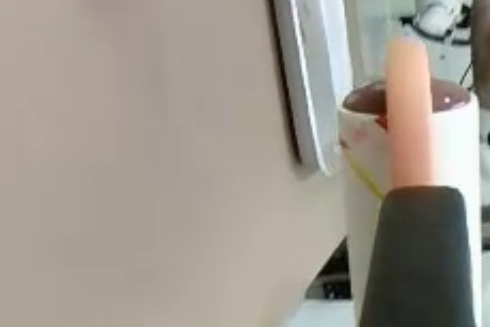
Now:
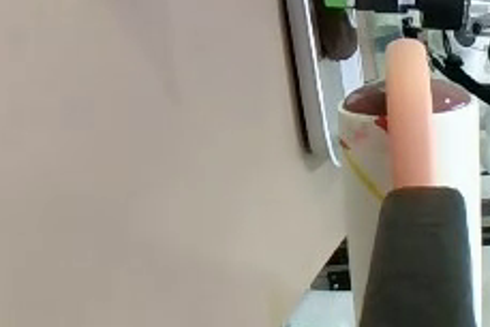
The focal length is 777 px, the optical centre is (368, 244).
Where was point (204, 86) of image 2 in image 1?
[193, 96]
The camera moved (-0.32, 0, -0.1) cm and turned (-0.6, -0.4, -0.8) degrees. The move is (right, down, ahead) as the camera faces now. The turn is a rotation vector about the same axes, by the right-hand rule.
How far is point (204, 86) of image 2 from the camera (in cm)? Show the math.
Match in image 1: (193, 96)
Lens distortion: too large to triangulate
Depth ≈ 60.7 cm
